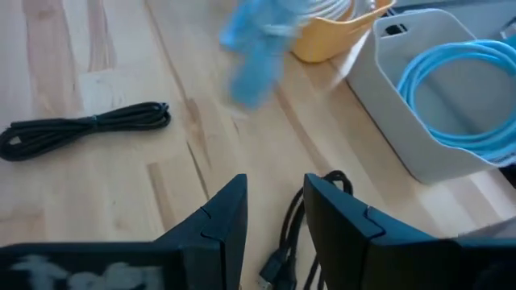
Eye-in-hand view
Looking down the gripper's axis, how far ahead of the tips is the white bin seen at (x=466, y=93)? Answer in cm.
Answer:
24.8 centimetres
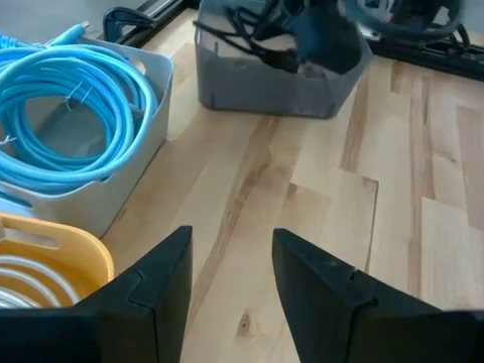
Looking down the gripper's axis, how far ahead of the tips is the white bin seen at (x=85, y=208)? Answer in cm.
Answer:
12.2 centimetres
